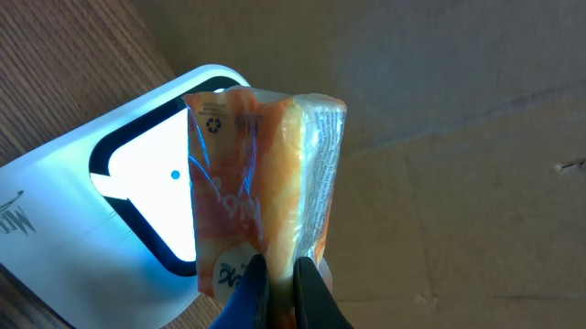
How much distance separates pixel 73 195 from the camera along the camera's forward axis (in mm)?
109

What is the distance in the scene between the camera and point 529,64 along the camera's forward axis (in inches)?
6.16

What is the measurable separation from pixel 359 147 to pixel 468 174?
2.88 inches

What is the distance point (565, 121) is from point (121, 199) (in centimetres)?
22.4

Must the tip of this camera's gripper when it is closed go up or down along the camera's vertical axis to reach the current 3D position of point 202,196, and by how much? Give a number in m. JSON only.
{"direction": "up", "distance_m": 0.024}

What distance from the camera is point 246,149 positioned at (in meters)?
0.081

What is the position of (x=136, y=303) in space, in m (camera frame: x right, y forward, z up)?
(-0.065, 0.124, -0.060)

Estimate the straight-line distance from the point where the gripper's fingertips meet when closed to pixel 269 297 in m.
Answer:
0.020

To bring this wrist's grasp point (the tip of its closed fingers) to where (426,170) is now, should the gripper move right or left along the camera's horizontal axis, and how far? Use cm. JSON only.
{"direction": "right", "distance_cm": 9.4}

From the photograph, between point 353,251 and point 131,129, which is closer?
point 131,129

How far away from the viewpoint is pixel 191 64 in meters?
0.237

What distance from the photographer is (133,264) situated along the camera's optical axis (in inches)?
4.71

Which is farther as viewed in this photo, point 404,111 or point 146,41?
point 146,41

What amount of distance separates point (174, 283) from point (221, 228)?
0.163 feet

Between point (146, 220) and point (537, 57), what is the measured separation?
20.7 centimetres

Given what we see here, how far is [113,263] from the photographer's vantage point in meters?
0.118

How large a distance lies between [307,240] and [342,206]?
16.7 centimetres

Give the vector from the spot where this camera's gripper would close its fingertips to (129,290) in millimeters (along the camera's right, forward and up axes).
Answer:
(-66, 27, -18)

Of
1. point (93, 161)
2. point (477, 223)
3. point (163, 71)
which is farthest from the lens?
point (163, 71)

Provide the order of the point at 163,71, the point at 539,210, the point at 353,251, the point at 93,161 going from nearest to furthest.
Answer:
the point at 93,161, the point at 539,210, the point at 163,71, the point at 353,251

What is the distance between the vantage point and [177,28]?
23.3cm

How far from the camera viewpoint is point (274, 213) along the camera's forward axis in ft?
0.242

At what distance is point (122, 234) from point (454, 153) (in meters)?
0.192

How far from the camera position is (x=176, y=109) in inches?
5.35

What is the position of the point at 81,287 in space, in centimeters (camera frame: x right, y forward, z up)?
(-8.7, 12.2, -5.2)

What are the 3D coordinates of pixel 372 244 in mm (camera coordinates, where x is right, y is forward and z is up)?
(69, 249, -68)

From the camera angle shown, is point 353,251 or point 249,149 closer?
point 249,149
